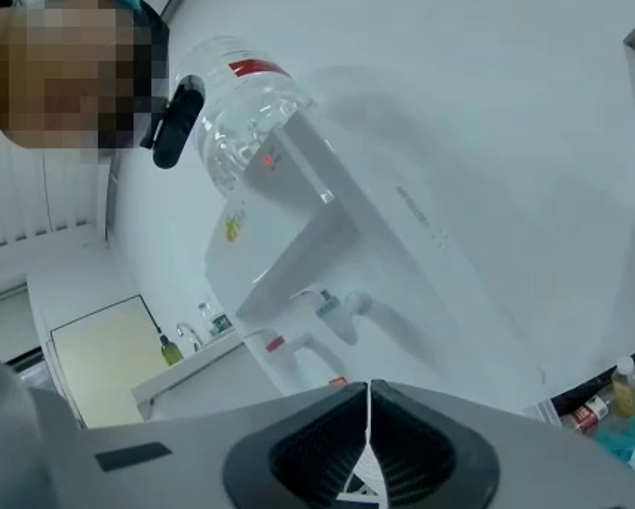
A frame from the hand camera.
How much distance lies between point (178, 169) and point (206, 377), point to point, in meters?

0.952 m.

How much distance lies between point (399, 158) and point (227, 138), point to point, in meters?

0.347 m.

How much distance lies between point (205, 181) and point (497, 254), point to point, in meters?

1.047 m.

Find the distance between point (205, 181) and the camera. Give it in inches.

36.0 in.

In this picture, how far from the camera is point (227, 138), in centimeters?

35.2 cm.

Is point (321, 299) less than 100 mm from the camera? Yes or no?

No.

